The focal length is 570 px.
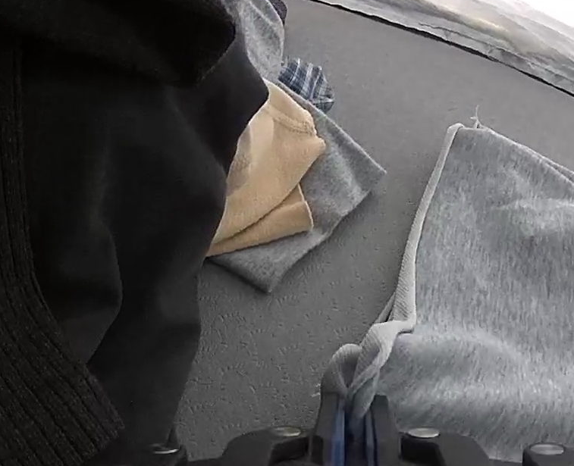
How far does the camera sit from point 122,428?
0.161 metres

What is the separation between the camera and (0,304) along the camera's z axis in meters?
0.147

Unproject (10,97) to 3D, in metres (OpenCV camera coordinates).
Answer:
(-0.074, -0.037, 0.136)

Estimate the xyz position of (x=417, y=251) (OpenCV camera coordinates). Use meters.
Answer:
(0.055, 0.008, 0.236)

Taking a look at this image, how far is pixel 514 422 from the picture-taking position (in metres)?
0.167

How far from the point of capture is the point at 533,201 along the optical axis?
0.265 metres

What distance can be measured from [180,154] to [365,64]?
0.231 meters

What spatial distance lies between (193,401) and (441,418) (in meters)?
0.086

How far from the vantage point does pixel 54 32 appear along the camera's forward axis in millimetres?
127

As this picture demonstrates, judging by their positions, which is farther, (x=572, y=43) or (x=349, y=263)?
(x=572, y=43)

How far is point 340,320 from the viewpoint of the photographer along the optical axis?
0.731 feet

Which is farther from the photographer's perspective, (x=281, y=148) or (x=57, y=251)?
(x=281, y=148)

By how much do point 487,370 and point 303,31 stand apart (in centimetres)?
29.8

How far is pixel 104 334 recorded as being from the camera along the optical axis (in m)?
0.180

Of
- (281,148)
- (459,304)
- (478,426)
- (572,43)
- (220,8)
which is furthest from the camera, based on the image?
(572,43)

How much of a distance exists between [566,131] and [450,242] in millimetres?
165

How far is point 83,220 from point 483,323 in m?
0.155

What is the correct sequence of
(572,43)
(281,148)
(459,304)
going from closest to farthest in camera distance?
(459,304)
(281,148)
(572,43)

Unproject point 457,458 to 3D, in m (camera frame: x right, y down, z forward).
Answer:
(0.029, 0.039, 0.091)

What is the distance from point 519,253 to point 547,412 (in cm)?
9.2

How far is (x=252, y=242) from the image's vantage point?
0.238 m

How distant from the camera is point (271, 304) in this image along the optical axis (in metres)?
0.225

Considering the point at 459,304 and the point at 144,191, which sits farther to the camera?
the point at 459,304
